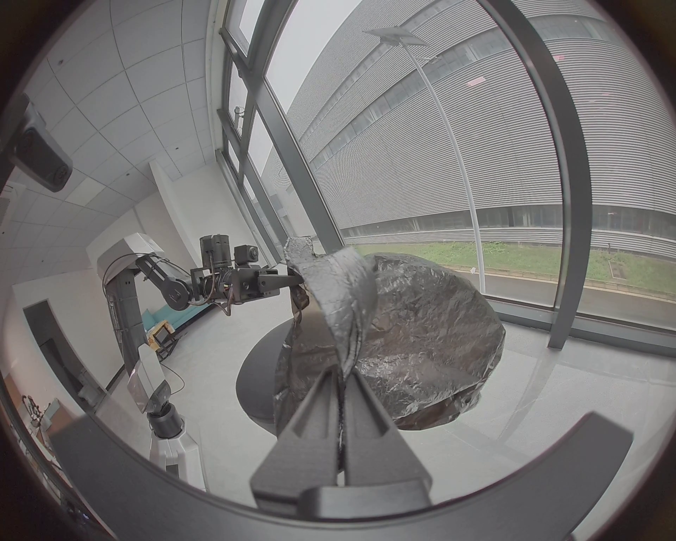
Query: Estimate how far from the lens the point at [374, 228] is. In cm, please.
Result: about 117.7 cm
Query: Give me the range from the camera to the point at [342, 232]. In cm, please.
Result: about 148.3 cm
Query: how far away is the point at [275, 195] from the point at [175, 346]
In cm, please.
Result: about 276.4 cm
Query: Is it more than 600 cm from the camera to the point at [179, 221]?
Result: no
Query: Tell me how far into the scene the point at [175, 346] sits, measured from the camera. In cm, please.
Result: about 212.1 cm
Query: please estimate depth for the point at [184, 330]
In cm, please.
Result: about 263.1 cm
